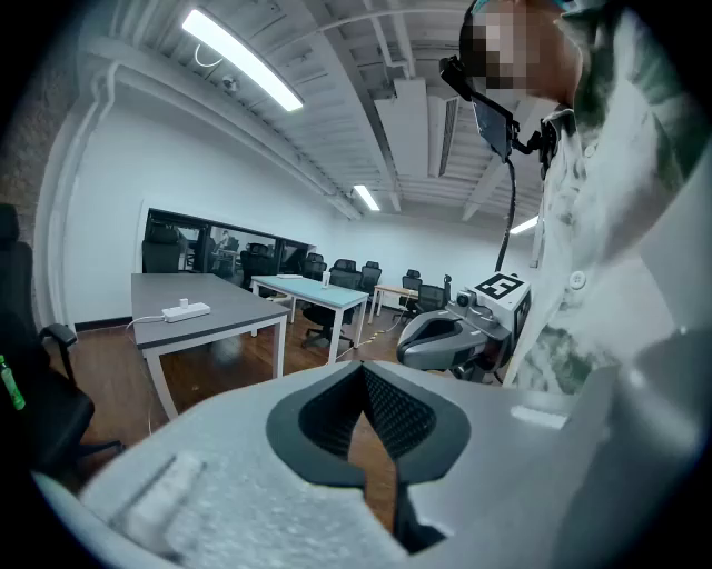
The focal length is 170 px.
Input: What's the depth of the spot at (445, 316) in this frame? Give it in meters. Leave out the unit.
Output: 0.214
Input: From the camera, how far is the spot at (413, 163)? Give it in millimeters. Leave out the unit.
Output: 1947
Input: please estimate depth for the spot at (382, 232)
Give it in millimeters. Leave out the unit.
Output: 4245
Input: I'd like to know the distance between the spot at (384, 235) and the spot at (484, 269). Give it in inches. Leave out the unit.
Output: 102.7
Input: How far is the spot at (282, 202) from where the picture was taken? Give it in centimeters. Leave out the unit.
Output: 280.8
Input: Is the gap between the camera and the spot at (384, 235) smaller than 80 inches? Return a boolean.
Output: false
